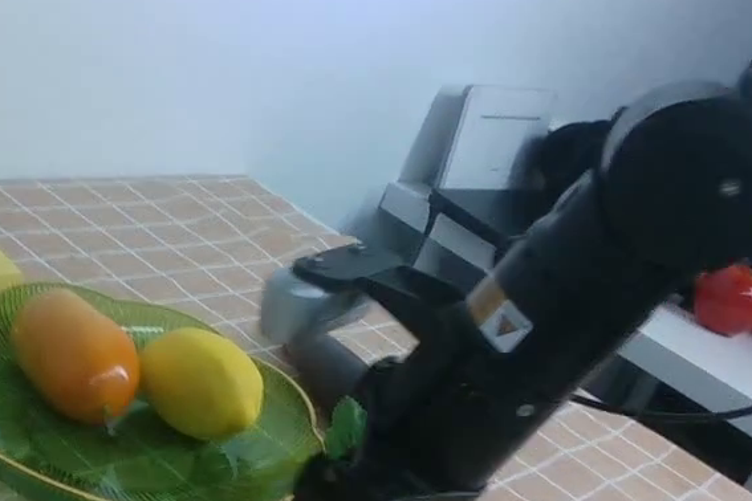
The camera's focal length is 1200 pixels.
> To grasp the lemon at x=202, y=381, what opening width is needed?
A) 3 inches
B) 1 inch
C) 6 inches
A
